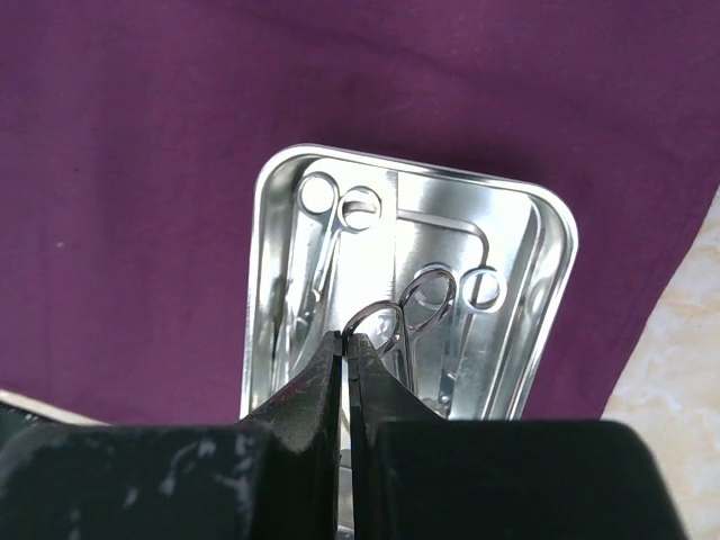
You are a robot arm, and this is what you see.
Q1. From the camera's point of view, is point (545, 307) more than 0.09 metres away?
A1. Yes

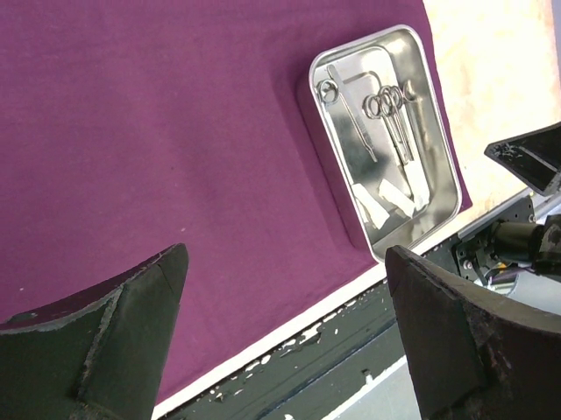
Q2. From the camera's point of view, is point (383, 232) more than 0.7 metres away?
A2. No

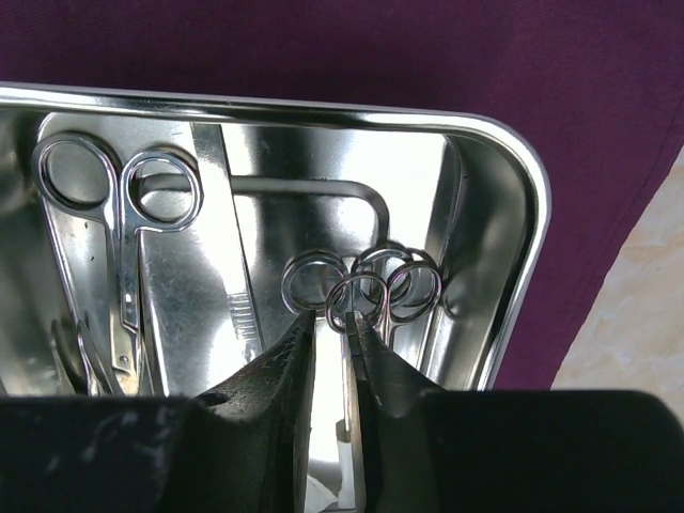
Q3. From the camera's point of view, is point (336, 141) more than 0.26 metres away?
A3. No

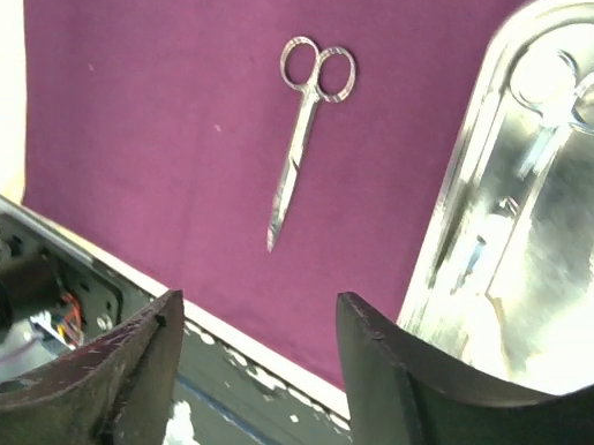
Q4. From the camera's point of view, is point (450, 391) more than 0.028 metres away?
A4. Yes

